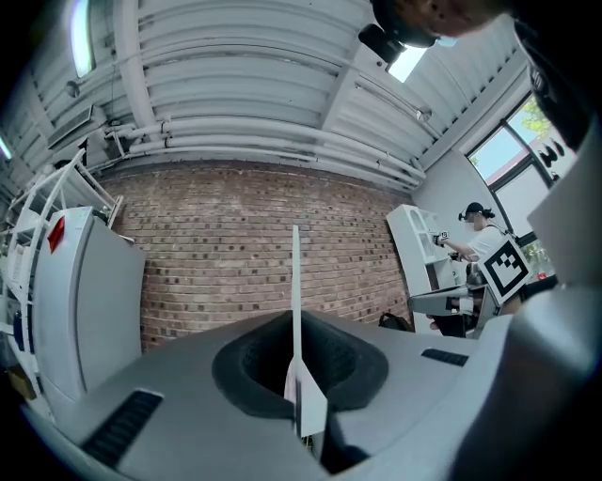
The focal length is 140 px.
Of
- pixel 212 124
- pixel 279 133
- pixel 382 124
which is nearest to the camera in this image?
pixel 212 124

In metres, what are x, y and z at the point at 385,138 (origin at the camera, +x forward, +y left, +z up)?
(1.546, -1.176, 1.429)

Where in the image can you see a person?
[484,243]

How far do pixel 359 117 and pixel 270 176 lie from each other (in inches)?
50.79

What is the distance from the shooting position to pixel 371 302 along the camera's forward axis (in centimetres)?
112.0

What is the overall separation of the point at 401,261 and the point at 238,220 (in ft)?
5.665

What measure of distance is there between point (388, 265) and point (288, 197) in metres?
1.235

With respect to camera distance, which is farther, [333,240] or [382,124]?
[382,124]

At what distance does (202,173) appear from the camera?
112.8 cm

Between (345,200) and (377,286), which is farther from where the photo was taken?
(345,200)

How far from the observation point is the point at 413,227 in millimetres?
1214

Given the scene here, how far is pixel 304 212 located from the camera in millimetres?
1273

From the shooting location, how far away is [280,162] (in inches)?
57.37

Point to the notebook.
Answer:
(295, 281)

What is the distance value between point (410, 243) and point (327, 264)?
0.914 m

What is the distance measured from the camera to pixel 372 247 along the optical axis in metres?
1.363

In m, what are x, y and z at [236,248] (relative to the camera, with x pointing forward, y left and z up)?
(0.977, 0.462, -0.054)

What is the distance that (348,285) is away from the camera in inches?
44.09

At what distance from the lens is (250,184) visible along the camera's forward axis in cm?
122.7
